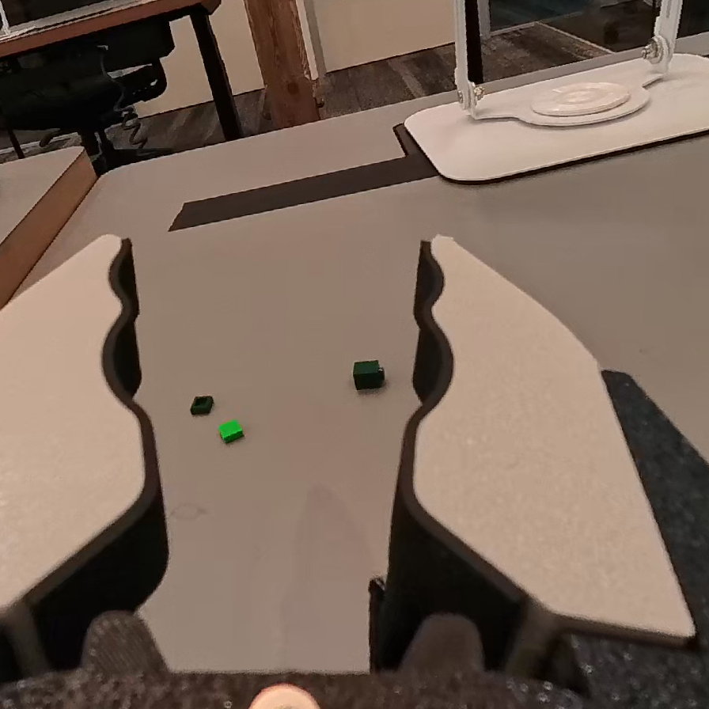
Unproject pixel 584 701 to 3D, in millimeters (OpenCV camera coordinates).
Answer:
(18, 27, 58)

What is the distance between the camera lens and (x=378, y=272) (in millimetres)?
330

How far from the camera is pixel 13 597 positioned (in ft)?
0.202

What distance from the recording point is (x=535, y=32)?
3417 millimetres

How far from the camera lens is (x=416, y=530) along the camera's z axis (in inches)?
2.96

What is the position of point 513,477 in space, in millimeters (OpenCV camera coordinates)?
(18, 14, 80)

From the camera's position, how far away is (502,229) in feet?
1.130

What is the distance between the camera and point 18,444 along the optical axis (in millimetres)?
76

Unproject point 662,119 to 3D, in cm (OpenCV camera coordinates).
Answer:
(19.0, -15.1, 41.1)

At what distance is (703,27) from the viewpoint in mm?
2662

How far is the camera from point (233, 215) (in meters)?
0.426

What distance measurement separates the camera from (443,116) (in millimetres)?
494

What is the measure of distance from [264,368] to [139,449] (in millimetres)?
204
